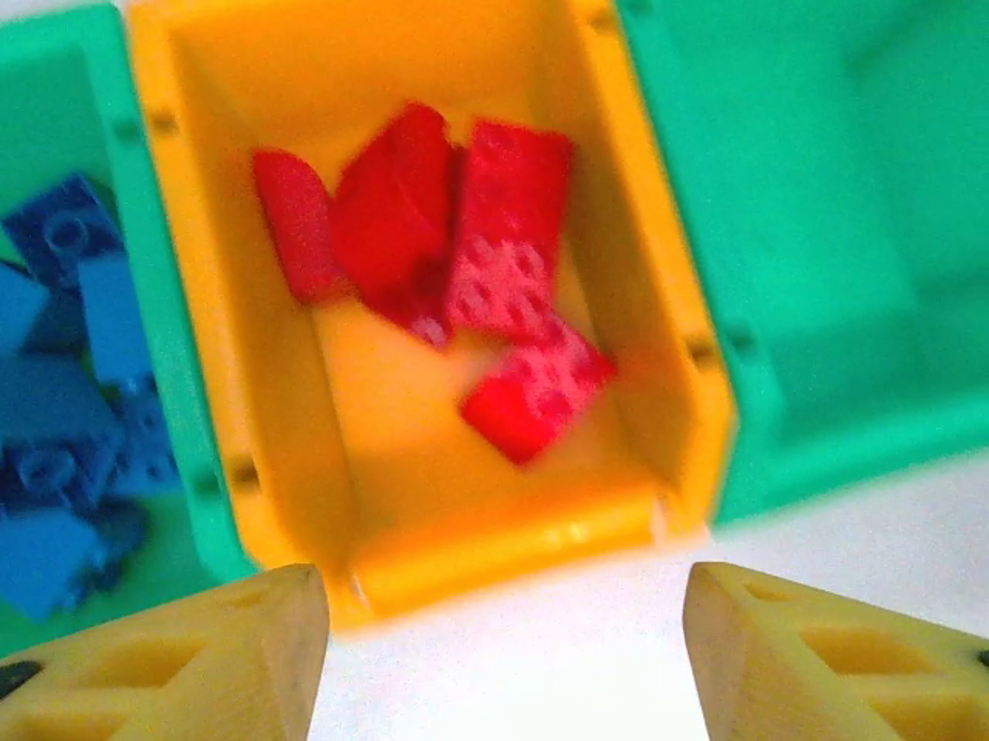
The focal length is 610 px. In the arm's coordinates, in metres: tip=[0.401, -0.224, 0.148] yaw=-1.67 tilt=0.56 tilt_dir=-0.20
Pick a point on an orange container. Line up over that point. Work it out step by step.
Orange container: pixel (465, 547)
Going straight down, the gripper lands at: (486, 515)
Gap right in the image ≈ -0.006 m
Gap up in the image ≈ -0.008 m
Image right, in the arm's axes = (cos(yaw), sin(yaw)) = (cos(-1.67), sin(-1.67)) = (-0.099, -0.995)
Image up, in the arm's axes = (-sin(yaw), cos(yaw)) = (0.995, -0.099)
Move = gap right × image right + gap up × image up = -0.006 × (-0.099, -0.995) + (-0.008) × (0.995, -0.099) = (-0.007, 0.007) m
Target = tip + move = (0.401, -0.224) + (-0.007, 0.007) = (0.394, -0.217) m
Length of the move = √((-0.007)² + 0.007²) = 0.010 m
Already lined up (within 0.02 m)? 0.010 < 0.02, so yes
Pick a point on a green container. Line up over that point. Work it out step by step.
Green container: pixel (172, 388)
Going straight down, the gripper lands at: (486, 515)
Gap right in the image ≈ -0.075 m
Gap up in the image ≈ 0.037 m
Image right, in the arm's axes = (cos(yaw), sin(yaw)) = (cos(-1.67), sin(-1.67)) = (-0.099, -0.995)
Image up, in the arm's axes = (-sin(yaw), cos(yaw)) = (0.995, -0.099)
Move = gap right × image right + gap up × image up = -0.075 × (-0.099, -0.995) + 0.037 × (0.995, -0.099) = (0.044, 0.071) m
Target = tip + move = (0.401, -0.224) + (0.044, 0.071) = (0.445, -0.153) m
Length of the move = √(0.044² + 0.071²) = 0.084 m
Already lined up (within 0.02 m)? 0.084 ≥ 0.02, so no
